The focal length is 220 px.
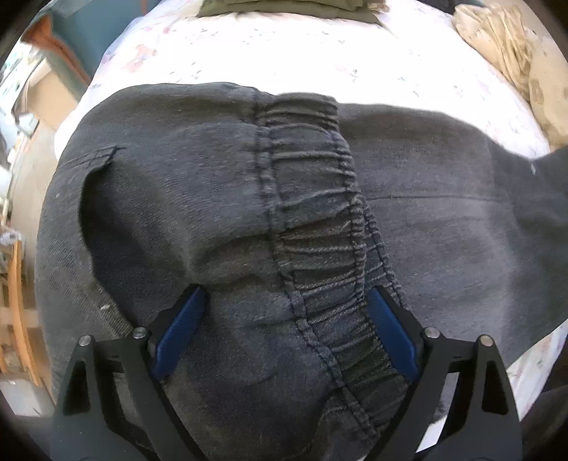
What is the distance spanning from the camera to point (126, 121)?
117mm

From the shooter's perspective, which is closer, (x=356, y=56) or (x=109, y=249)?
(x=109, y=249)

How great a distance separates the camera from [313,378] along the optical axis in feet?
0.325

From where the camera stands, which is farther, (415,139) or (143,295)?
(415,139)

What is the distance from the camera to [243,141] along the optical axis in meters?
0.109

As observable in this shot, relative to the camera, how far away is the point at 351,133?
5.38 inches

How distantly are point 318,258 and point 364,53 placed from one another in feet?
0.866

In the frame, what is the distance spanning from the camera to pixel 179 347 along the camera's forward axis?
7.1cm

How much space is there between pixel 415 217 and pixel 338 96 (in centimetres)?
12.9

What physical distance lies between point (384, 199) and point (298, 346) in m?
0.104

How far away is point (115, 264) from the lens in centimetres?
10.7

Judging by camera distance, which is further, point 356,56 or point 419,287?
point 356,56

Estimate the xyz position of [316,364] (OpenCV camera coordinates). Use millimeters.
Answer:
(17, 74, 101)

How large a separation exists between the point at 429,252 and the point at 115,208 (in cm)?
20.9

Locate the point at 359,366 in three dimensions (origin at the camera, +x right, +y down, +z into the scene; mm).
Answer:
(43, 80, 103)

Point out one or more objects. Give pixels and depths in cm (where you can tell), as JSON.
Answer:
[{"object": "olive garment", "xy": [284, 7]}, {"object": "white floral sheet", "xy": [248, 53], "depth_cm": 18.6}, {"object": "gathered elastic waistband", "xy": [312, 198], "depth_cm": 10.5}]

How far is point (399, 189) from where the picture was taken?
0.439 feet

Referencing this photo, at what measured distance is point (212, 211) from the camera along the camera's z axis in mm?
99
